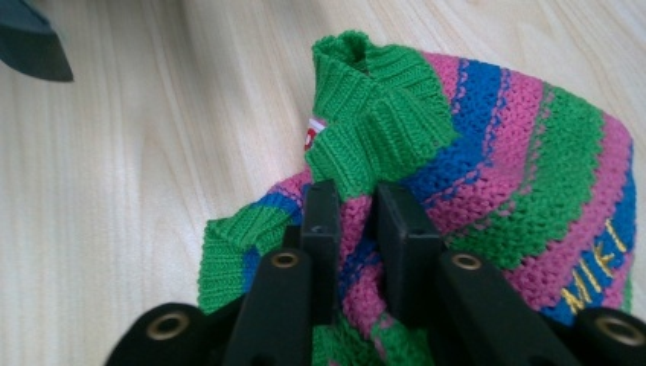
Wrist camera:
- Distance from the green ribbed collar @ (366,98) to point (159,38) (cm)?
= 12.7
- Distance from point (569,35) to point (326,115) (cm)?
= 13.4
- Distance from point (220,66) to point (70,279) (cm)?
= 10.8
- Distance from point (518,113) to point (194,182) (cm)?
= 11.8
